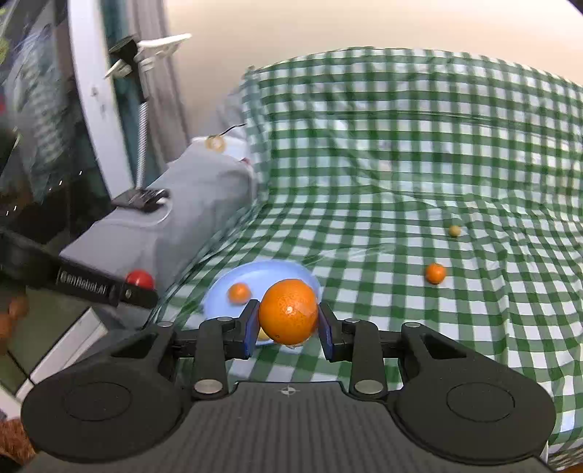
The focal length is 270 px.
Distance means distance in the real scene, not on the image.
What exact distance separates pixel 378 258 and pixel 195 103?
1032mm

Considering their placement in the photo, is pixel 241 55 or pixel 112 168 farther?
pixel 112 168

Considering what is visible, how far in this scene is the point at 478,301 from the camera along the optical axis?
1.262ft

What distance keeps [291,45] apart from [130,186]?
2.986 feet

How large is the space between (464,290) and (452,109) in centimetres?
49.0

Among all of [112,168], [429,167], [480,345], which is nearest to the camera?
[480,345]

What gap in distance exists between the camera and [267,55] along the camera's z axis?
2.720 ft

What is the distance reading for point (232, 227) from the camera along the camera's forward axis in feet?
2.166

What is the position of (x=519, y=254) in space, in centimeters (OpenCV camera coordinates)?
(50.3, 2.4, 43.8)

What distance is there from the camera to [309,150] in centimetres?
75.5

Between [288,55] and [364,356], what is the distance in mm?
1022

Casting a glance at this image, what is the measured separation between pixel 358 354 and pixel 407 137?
727mm

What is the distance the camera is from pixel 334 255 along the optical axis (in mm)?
552

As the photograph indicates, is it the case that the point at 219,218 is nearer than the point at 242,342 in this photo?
No

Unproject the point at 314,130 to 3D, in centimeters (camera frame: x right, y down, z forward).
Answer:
(7.1, -32.4, 73.3)

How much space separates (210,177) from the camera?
0.629 m

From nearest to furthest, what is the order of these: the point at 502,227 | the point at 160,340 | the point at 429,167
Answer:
the point at 160,340
the point at 502,227
the point at 429,167

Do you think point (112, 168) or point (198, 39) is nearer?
point (198, 39)

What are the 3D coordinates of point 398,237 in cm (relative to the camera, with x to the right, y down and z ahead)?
(23.8, -1.4, 56.8)

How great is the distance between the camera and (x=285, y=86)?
0.715 m

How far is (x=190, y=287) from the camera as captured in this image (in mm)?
495

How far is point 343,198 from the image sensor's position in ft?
2.392

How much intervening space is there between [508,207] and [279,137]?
693 millimetres
